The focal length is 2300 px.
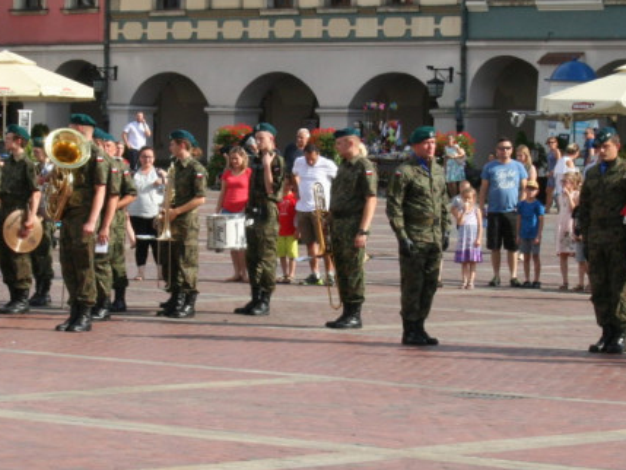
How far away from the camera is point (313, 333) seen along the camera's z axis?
1927 cm

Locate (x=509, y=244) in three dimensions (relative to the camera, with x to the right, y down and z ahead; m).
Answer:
(2.23, 0.11, 26.09)

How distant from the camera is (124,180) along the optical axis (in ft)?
62.5

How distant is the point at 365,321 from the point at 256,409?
704 centimetres

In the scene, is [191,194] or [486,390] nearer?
[486,390]

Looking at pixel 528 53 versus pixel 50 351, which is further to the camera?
pixel 528 53

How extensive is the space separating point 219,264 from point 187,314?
7.80 m

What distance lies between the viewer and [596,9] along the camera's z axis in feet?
166

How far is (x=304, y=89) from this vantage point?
57638 mm

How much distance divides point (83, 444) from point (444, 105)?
137ft

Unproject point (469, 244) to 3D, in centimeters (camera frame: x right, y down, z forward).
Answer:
(172, 10, 2539)

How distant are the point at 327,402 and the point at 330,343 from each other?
4.18 meters

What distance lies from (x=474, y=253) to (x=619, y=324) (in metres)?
7.40

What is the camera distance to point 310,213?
25.3m

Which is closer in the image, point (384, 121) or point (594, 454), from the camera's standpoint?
point (594, 454)

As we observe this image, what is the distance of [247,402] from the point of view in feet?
46.1

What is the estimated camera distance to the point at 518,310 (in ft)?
74.8

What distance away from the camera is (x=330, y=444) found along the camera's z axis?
12.2 metres

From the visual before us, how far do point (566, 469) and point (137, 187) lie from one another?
12.1 meters

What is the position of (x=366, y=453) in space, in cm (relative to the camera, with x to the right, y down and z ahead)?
(28, 113, 1192)

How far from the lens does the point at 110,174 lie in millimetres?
18737

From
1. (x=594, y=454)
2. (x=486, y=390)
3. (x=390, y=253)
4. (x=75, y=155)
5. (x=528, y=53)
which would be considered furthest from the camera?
(x=528, y=53)

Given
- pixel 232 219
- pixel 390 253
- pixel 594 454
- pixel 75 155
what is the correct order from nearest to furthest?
1. pixel 594 454
2. pixel 75 155
3. pixel 232 219
4. pixel 390 253
